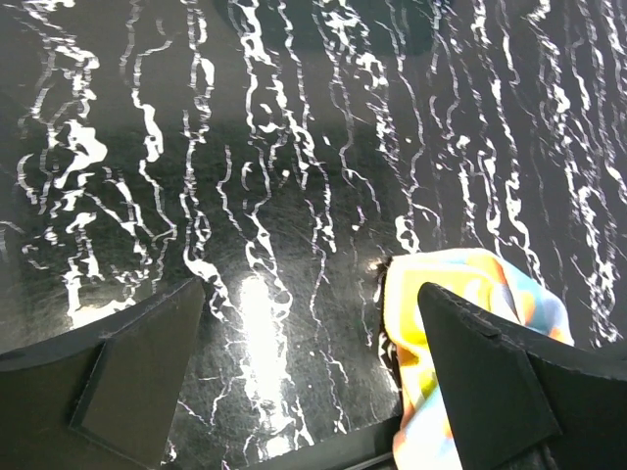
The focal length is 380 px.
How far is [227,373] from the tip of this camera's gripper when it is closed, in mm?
221

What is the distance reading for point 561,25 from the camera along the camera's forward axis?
56.8cm

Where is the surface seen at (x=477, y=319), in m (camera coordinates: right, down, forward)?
(0.043, 0.021, 0.101)

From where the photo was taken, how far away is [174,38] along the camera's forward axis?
35.4 centimetres

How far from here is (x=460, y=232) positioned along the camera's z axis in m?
0.45

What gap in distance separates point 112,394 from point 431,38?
0.52 m

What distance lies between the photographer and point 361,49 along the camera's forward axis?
429mm

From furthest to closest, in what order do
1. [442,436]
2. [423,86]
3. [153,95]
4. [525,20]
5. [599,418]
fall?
[525,20], [423,86], [442,436], [153,95], [599,418]

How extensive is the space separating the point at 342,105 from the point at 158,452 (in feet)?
1.22

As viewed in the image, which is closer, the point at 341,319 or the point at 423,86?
the point at 341,319

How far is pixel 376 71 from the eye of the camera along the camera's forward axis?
0.43 meters

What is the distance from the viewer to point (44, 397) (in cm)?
6.3

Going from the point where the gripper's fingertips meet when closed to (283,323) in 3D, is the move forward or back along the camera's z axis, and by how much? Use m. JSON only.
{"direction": "forward", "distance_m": 0.207}

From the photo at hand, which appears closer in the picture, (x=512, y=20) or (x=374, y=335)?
(x=374, y=335)

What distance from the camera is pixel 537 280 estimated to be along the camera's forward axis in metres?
0.48

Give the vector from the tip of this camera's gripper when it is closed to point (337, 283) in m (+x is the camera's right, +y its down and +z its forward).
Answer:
(0.024, 0.025, 0.231)

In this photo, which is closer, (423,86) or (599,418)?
(599,418)

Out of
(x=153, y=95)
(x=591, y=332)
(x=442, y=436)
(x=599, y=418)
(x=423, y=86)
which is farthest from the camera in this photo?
(x=591, y=332)

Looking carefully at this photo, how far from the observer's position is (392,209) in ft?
1.36

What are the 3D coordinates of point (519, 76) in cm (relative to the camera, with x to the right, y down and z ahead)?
(28.1, -22.2, 51.9)

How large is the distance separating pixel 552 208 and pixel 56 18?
0.59m

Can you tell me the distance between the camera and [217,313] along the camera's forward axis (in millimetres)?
336

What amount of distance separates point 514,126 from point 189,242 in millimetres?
437

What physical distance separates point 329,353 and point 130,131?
0.27 meters

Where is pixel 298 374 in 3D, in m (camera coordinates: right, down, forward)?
(-0.016, 0.127, 0.355)

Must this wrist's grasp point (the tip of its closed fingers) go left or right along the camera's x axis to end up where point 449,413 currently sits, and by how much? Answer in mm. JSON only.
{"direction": "right", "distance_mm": 44}

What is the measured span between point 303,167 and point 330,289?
0.12 meters
